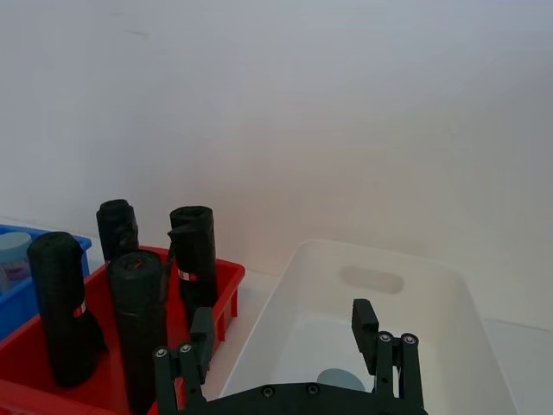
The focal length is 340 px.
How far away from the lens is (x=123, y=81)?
1.667 feet

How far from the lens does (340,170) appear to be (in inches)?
18.61

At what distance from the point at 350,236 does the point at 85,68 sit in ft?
1.559

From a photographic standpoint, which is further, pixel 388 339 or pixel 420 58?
pixel 420 58

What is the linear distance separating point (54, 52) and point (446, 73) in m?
0.560

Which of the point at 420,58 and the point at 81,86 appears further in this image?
the point at 81,86

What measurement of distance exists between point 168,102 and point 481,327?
0.477 metres

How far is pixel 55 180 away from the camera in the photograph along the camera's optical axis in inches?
24.22

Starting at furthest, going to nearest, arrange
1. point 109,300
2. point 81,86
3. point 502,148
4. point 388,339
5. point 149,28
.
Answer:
point 81,86 → point 149,28 → point 109,300 → point 502,148 → point 388,339

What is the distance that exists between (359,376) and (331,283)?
115 millimetres

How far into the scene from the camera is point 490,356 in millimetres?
276

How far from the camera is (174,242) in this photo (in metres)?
0.372

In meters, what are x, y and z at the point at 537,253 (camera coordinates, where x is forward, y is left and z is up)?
(0.443, -0.346, -0.061)

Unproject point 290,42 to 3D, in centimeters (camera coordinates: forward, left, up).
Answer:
(42.7, -2.0, 20.8)

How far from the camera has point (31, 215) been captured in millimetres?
665

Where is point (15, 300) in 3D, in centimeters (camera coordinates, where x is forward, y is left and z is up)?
(38.3, 29.5, -10.5)

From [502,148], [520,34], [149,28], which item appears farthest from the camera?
[149,28]

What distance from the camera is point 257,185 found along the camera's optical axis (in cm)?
51.5

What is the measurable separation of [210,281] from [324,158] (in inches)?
8.80

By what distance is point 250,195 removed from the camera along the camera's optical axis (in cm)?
52.6

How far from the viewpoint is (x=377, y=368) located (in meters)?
0.130

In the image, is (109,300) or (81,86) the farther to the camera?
(81,86)

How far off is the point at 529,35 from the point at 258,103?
0.315 meters
